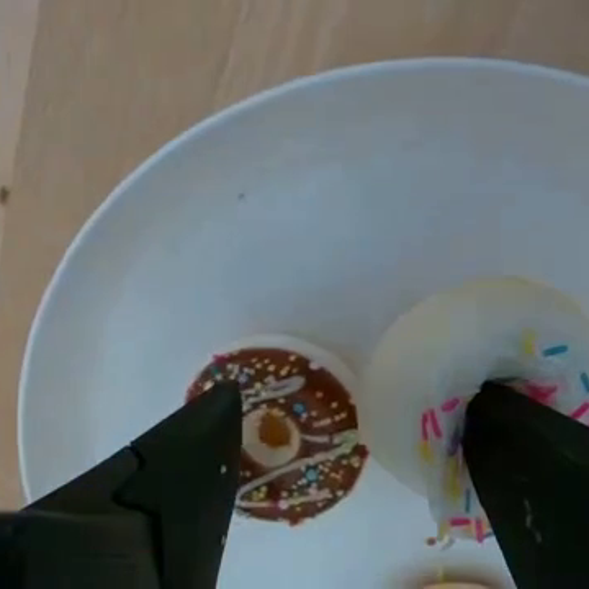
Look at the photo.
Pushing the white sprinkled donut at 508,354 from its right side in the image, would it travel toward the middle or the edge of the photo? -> the middle
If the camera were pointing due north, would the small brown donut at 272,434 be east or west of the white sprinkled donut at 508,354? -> west
